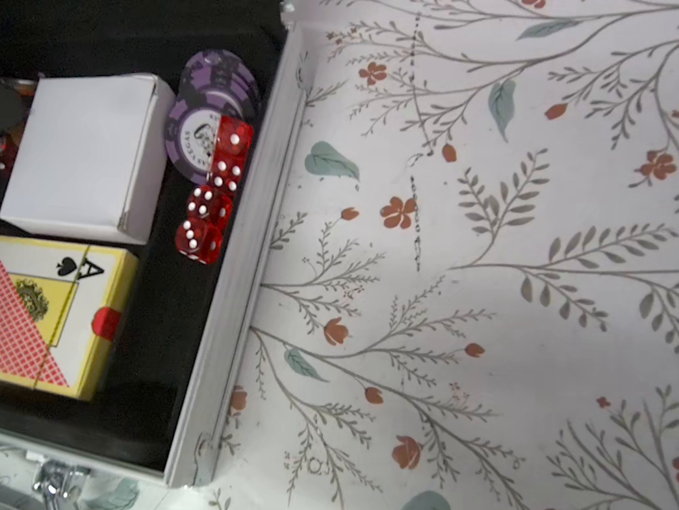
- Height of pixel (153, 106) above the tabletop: 38 mm
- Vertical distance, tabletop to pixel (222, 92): 36 mm
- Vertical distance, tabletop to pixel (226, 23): 29 mm
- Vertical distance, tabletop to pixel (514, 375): 0 mm
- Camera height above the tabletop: 183 mm
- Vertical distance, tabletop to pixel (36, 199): 37 mm
